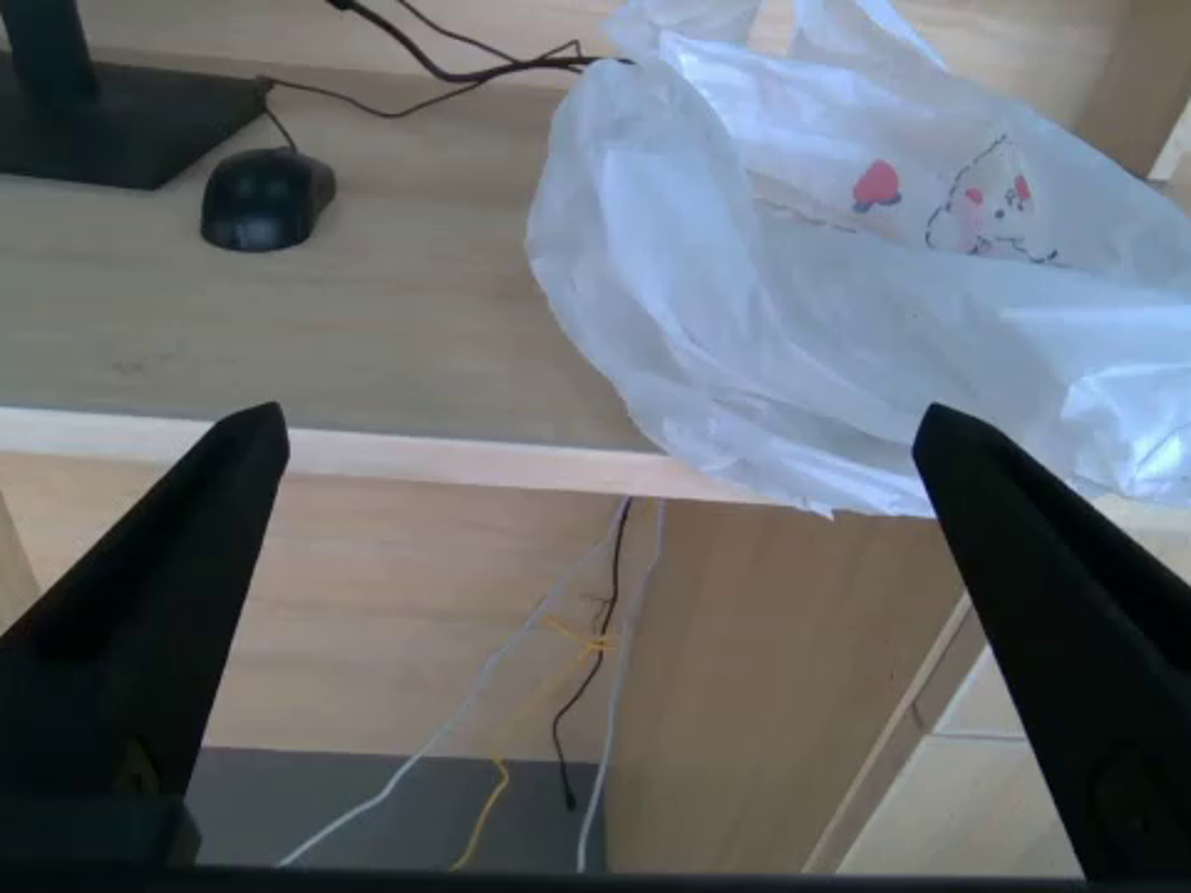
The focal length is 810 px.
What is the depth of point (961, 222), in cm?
38.6
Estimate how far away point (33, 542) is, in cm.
90.0
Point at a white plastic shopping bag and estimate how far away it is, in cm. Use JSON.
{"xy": [921, 274], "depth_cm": 19.1}
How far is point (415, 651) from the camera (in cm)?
100.1
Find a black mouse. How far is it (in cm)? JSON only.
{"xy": [264, 202], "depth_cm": 36.2}
